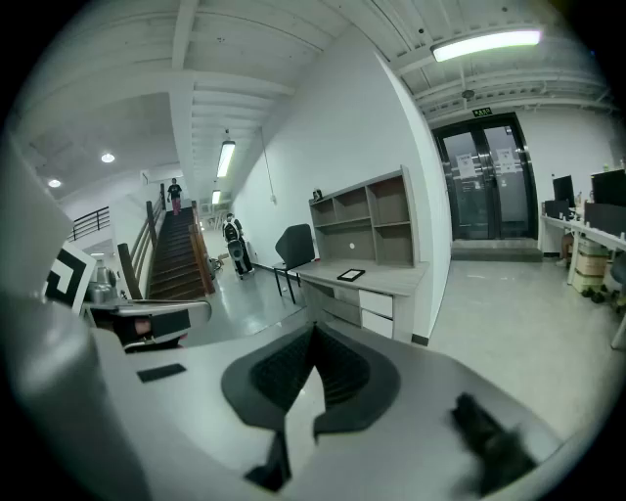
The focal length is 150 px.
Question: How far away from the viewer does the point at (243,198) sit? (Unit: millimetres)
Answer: 3403

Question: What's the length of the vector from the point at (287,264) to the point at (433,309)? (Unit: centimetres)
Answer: 133.0

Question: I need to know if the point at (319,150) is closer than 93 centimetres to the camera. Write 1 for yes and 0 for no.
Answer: 0

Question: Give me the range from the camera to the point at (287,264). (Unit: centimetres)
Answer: 141.5

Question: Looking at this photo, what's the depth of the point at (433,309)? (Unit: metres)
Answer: 0.916

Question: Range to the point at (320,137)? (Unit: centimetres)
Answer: 119.0

